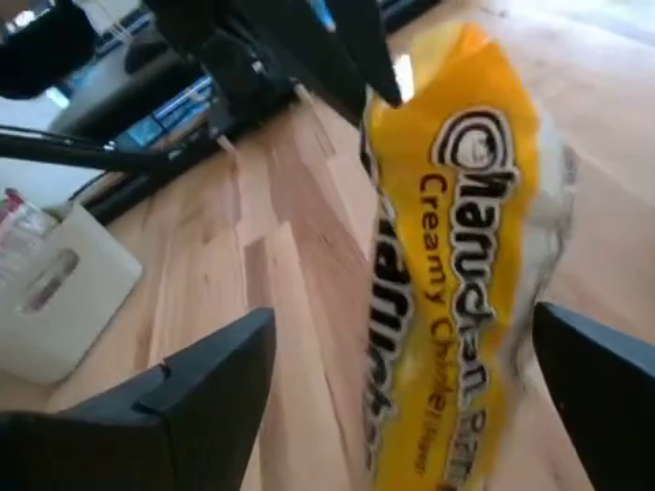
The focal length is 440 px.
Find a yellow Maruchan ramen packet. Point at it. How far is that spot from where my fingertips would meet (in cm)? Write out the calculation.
Where the fingertips would meet: at (409, 321), depth ≈ 10.9 cm
Yellow Maruchan ramen packet: at (468, 164), depth ≈ 8.1 cm
Ahead = object depth − fingertip depth = 8.1 − 10.9 = -2.8 cm
Right of the fingertips ≈ 0.8 cm
Down from the fingertips ≈ -3.4 cm
Total distance = √(ahead² + right² + down²) = √((-2.8)² + 0.8² + (-3.4)²) = 4.5 cm
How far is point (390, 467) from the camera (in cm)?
10.8
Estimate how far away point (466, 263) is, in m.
0.09
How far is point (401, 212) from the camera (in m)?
0.09
